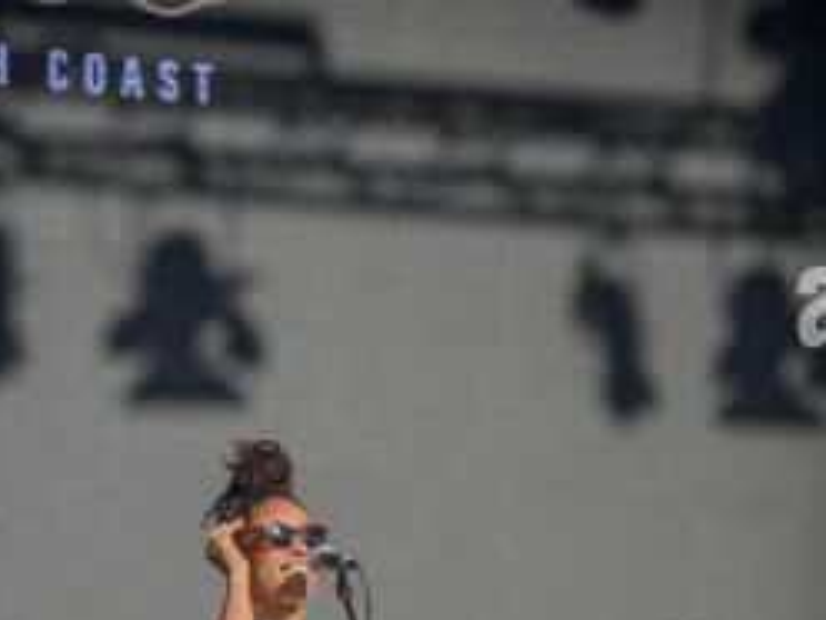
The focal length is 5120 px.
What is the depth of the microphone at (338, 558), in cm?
865.6
